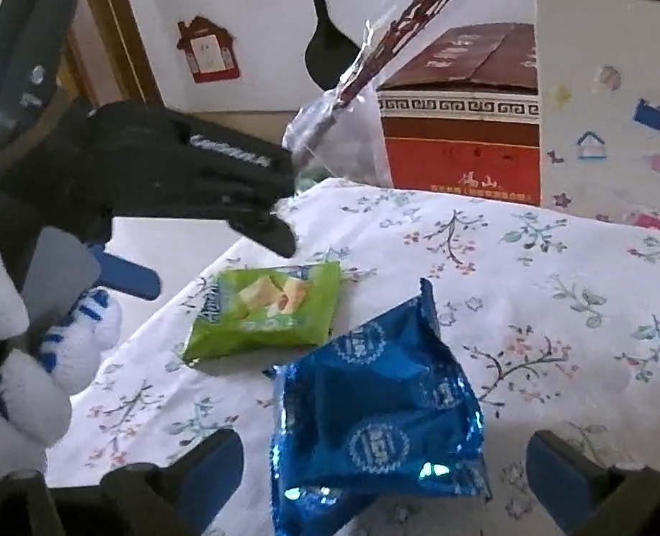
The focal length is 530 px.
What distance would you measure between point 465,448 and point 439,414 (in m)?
0.015

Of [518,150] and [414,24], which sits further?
[414,24]

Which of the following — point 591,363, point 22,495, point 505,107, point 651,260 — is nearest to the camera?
point 22,495

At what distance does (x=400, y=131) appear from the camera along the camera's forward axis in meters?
0.543

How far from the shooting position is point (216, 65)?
3.499 ft

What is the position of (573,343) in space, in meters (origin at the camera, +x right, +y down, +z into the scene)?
(0.110, 0.033, 0.226)

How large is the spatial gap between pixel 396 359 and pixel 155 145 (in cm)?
11.1

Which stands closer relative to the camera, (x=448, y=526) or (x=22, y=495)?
(x=22, y=495)

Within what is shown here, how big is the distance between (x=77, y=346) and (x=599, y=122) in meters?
0.269

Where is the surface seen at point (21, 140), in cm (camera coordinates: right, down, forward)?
(-9.2, -3.9, 13.7)

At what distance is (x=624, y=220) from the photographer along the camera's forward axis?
28.2 centimetres

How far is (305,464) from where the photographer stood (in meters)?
0.162

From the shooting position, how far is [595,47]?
0.237m

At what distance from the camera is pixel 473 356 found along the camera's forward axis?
0.236 metres

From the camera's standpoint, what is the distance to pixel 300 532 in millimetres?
161

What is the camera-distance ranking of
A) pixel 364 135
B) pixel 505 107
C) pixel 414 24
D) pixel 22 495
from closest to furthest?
pixel 22 495 < pixel 505 107 < pixel 414 24 < pixel 364 135

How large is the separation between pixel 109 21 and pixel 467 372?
1.078 metres

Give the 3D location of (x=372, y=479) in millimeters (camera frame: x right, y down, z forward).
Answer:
(12, 65, 156)

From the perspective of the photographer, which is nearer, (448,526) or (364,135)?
(448,526)

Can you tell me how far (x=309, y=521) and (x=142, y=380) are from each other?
0.505ft

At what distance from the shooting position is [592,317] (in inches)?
9.25

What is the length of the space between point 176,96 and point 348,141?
57.7cm

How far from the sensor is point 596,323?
0.231 metres
